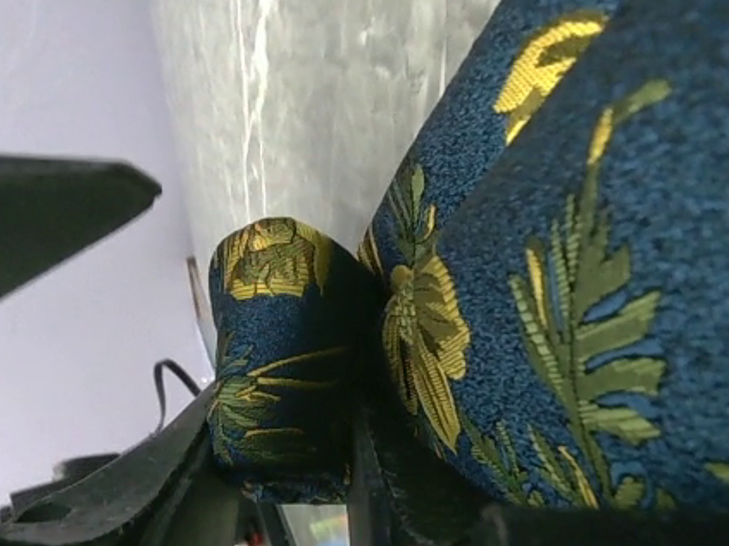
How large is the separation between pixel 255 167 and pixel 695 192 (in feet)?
0.66

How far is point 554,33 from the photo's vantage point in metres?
0.07

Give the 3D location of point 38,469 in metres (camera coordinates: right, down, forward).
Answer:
(-0.364, 0.219, 0.723)

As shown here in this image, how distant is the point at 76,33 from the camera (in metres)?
0.56

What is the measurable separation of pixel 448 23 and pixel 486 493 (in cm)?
6.0

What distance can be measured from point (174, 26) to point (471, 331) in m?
0.36

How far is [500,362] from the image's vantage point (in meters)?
0.08

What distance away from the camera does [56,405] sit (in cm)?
70.2

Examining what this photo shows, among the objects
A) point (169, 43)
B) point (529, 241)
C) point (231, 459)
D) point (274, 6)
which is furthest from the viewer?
point (169, 43)

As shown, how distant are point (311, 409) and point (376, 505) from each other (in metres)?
0.03

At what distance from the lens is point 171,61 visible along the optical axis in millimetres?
454

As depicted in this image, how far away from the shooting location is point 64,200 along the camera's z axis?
0.15 m

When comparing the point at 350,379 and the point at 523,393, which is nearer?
the point at 523,393

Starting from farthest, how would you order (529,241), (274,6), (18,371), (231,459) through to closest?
(18,371), (274,6), (231,459), (529,241)

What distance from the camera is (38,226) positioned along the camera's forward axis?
156mm

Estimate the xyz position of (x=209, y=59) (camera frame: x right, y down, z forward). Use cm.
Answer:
(-6.7, -9.2, 29.2)

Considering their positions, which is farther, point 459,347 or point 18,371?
point 18,371

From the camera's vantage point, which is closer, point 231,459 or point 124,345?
point 231,459

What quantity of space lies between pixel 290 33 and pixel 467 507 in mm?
124

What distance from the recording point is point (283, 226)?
0.353 ft

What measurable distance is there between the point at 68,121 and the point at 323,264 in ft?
1.85

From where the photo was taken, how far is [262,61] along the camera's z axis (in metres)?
0.20

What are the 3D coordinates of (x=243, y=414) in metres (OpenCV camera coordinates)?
(-0.018, 0.021, 0.098)
